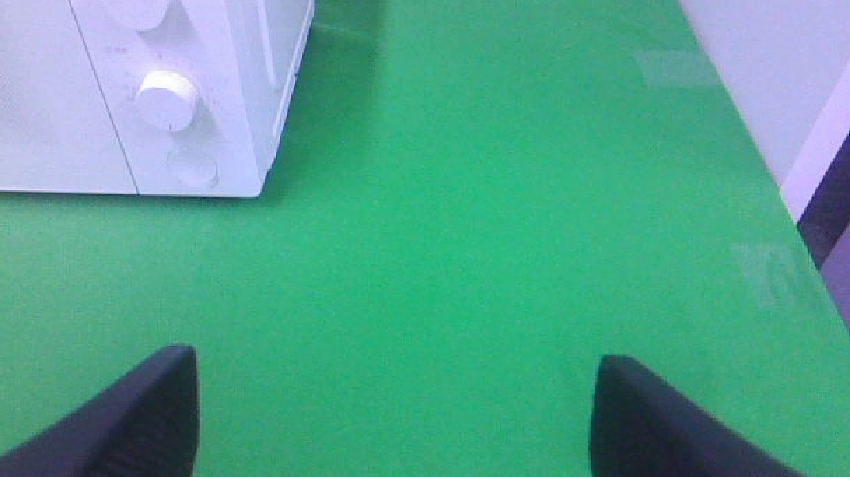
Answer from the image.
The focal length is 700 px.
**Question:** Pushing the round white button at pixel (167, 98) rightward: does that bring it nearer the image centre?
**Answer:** yes

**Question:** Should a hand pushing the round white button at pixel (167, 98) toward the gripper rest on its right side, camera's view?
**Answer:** no

